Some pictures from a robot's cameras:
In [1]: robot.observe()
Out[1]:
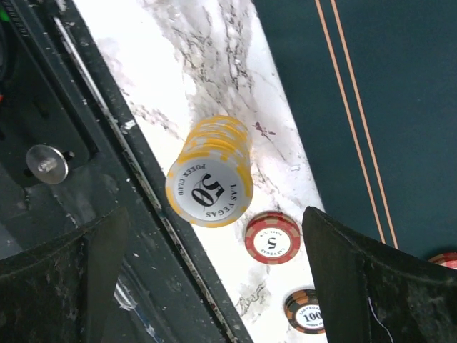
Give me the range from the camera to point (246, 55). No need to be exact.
18cm, roughly.

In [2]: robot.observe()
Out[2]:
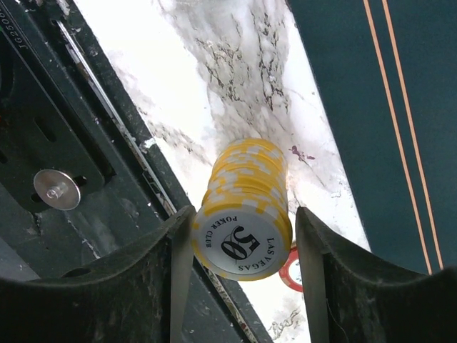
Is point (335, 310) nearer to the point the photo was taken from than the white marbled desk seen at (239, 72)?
yes

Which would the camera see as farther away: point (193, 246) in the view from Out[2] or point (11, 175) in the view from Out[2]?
It's point (11, 175) in the view from Out[2].

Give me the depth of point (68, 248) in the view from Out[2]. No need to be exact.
Approximately 24cm.

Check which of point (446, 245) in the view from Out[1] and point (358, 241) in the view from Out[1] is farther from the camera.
Point (446, 245) in the view from Out[1] is deeper.

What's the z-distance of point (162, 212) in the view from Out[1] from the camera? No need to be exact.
Looks like 24cm.

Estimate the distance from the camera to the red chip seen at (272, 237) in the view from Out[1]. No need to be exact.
Its depth is about 22cm.

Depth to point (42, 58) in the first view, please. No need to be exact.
Somewhere near 19cm.

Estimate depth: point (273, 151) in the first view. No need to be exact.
Around 20cm.

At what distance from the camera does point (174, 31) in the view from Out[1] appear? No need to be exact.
That's 18cm.

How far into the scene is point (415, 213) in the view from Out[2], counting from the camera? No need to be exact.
It's 17cm away.

